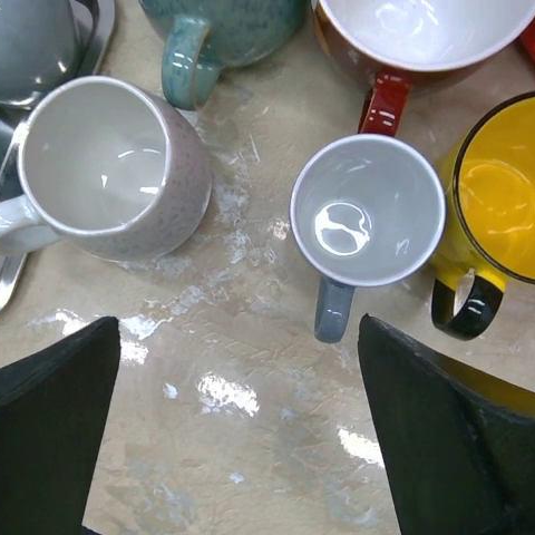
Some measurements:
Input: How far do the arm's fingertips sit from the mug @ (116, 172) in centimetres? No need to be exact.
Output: Approx. 19 centimetres
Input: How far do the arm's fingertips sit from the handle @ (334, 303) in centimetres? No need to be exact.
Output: Approx. 8 centimetres
